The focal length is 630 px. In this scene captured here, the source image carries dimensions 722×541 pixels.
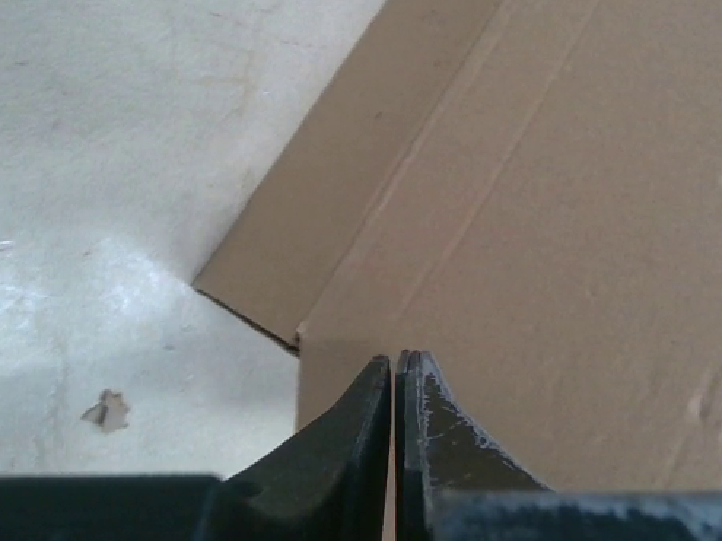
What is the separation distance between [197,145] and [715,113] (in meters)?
0.155

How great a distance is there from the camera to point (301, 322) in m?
0.180

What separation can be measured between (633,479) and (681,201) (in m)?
0.066

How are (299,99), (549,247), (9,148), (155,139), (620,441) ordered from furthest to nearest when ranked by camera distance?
(299,99), (155,139), (9,148), (549,247), (620,441)

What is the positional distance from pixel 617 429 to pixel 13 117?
0.168m

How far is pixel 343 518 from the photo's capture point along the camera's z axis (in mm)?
70

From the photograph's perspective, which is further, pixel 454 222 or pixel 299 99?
pixel 299 99

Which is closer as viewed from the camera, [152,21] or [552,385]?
[552,385]

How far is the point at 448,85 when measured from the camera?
18.9 cm

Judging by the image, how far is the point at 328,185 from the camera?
20.1 cm

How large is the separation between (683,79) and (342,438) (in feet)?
0.423

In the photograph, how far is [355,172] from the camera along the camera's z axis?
195mm

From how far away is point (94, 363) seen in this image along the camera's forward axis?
0.211m

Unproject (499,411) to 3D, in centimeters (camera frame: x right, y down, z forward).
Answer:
(3.2, 3.2, 14.1)

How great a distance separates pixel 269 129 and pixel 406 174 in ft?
0.221

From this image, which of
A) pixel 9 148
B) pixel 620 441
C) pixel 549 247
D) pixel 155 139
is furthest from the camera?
pixel 155 139

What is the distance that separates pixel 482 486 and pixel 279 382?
0.203 metres

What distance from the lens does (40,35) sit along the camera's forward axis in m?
0.169

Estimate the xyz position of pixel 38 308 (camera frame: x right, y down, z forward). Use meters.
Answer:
(-0.092, 0.011, 0.193)

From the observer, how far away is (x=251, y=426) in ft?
0.885

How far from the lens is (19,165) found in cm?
17.6

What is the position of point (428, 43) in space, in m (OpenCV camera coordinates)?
(0.023, -0.076, 0.206)
